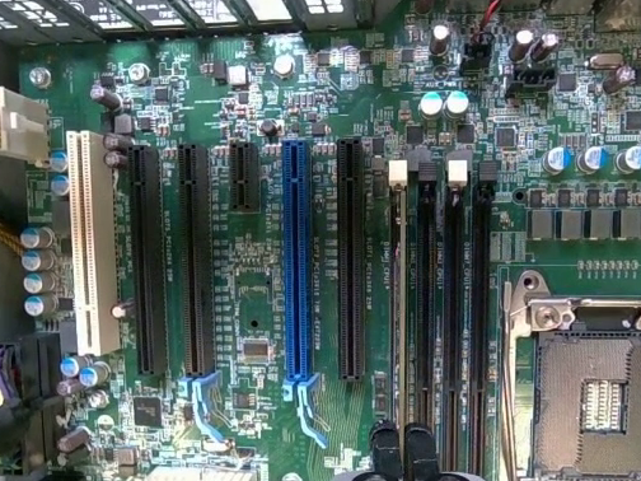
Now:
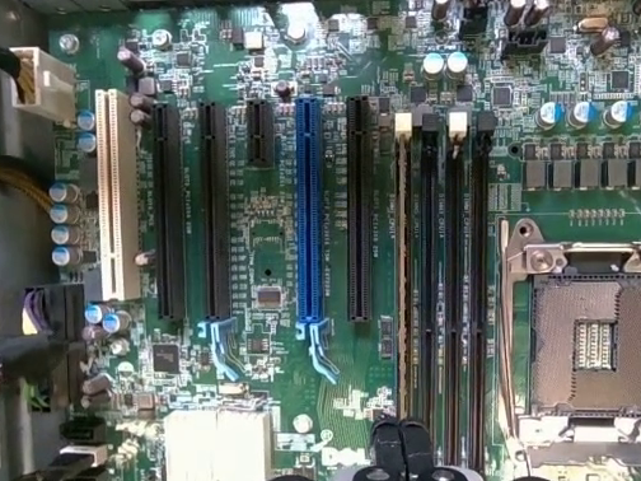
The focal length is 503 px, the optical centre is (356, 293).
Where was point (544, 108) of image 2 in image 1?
[552, 154]
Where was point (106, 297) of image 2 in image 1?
[81, 351]
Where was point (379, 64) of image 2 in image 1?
[373, 101]
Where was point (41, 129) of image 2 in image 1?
[12, 168]
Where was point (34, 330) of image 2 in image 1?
[1, 397]
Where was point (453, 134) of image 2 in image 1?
[452, 183]
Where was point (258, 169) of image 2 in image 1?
[243, 214]
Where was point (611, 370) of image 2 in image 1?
[620, 433]
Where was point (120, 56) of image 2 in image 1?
[93, 94]
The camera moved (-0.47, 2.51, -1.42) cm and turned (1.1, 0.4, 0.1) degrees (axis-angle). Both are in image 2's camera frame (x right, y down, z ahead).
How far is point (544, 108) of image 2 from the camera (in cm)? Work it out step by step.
Same point in image 1: (552, 154)
Lens distortion: small
Without the rotation = (552, 154) rotated by (-1.1, -0.4, -0.1) degrees = (547, 164)
Disparity in y = 164 - 108 = 56 px
Pixels from centre = 164 - 293 = -129 px
Depth = (focal length · move down - pixels from centre · move ahead) / disparity = (503 · 2.51 - (-129) · (-1.42)) / 56 = (1262.53 - 183.18) / 56 = 1079.35 / 56 = 19.3 cm
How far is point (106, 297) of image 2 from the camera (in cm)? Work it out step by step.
Same point in image 1: (81, 351)
Lens distortion: small
Without the rotation = (81, 351) rotated by (-1.1, -0.4, -0.1) degrees = (76, 362)
Disparity in y = 362 - 297 = 65 px
Pixels from centre = 362 - 293 = 69 px
Depth = (focal length · move down - pixels from centre · move ahead) / disparity = (503 · 2.51 - 69 · (-1.42)) / 65 = (1262.53 - (-97.98)) / 65 = 1360.51 / 65 = 20.9 cm
